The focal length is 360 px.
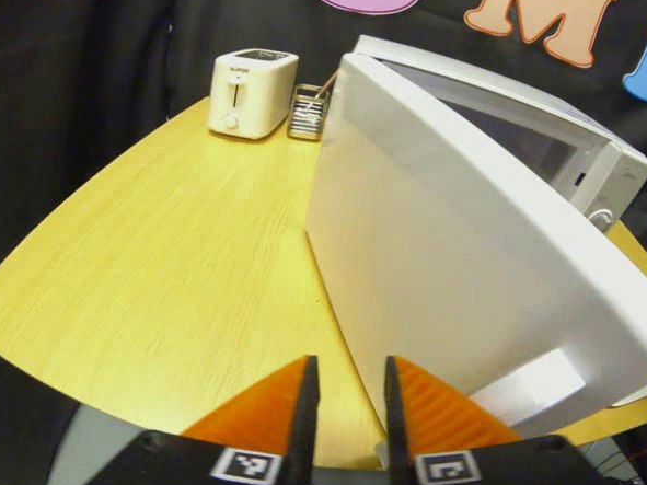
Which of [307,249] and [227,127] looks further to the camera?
[227,127]

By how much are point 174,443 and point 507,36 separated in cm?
87.2

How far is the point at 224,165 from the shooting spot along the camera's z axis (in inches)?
20.58

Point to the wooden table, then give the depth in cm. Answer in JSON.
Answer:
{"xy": [150, 273], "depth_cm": 33.5}

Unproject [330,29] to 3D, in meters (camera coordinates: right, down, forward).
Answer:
(0.003, -0.531, 0.639)

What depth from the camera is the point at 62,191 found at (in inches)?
21.97

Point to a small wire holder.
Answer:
(308, 114)

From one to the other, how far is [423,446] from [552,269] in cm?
8.2

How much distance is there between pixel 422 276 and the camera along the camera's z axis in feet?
0.63

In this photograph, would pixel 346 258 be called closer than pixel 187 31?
Yes

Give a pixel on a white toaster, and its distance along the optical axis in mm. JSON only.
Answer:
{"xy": [252, 93], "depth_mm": 528}

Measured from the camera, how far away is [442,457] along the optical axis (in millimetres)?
70

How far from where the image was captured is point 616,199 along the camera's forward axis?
0.34 meters

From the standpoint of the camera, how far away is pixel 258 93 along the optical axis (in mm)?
534

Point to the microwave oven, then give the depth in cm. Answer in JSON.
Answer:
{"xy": [533, 133], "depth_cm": 35.7}

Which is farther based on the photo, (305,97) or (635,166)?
(305,97)

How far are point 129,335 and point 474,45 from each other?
837 millimetres

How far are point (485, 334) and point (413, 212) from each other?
0.09 m

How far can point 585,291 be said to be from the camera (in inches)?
3.70

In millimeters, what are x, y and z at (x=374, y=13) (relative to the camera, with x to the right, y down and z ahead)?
(98, -555, 595)

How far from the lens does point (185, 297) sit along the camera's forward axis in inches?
12.75
